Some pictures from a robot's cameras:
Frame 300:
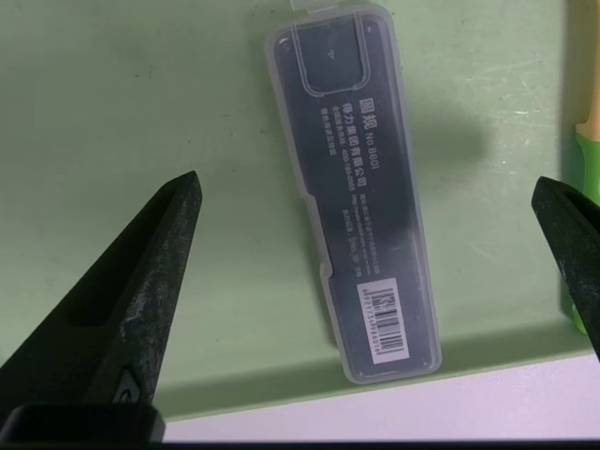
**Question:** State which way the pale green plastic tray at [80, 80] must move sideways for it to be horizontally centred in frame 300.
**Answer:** Right

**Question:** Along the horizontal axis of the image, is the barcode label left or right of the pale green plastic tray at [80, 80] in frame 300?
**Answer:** Right

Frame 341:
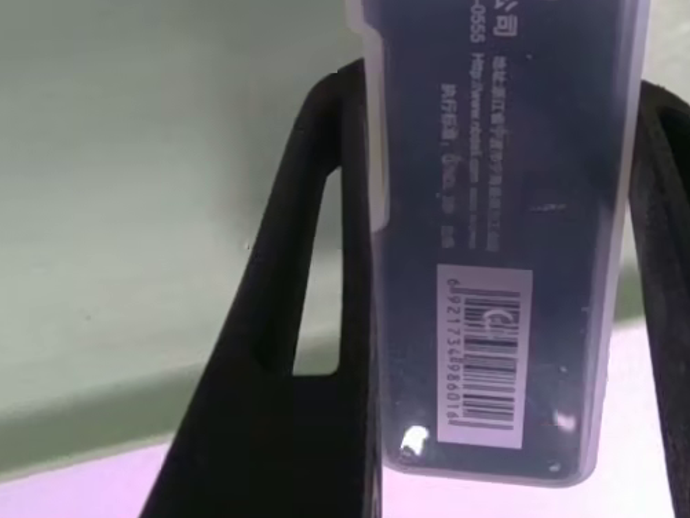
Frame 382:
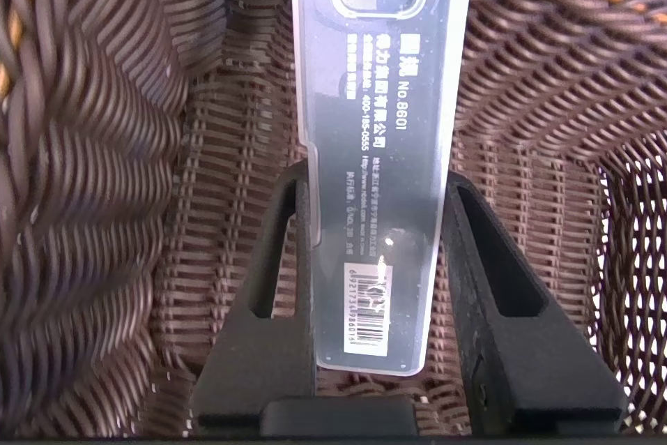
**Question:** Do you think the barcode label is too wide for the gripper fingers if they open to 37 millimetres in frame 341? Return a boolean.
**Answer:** False

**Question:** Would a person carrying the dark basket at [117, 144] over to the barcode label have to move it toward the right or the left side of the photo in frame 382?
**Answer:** Right

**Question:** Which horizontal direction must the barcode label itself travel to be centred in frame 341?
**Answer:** Left

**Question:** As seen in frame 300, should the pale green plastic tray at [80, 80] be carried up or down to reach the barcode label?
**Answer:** Down

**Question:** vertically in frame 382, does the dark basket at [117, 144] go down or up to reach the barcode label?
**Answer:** Down

